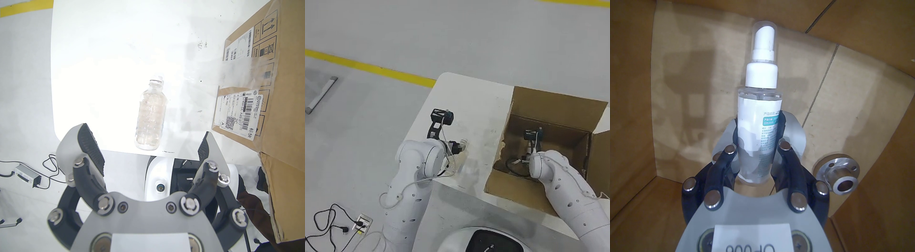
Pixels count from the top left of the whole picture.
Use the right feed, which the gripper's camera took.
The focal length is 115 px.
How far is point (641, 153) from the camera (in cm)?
13.1
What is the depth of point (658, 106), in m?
0.130
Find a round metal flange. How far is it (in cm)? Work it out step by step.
Position in the image: (839, 175)
Edges: (822, 157), (855, 187)
Size in pixels = √((855 − 822)² + (187 − 157)²) = 45 px
Real size ≈ 5.2 cm
Distance = focal length × real size / size in pixels = 115 × 5.2 / 45 = 13.3 cm
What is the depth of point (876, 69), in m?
0.100
